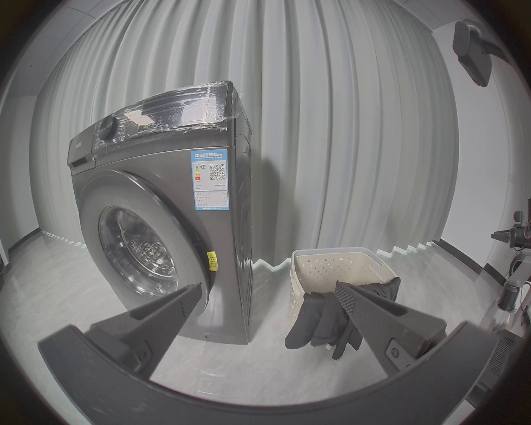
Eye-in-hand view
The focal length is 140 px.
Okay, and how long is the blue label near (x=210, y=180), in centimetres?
10.9 centimetres
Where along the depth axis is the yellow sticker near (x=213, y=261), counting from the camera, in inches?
11.8 inches
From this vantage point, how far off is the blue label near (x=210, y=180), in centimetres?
24.2 centimetres
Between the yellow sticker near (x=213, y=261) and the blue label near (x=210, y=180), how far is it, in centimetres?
17.7 centimetres
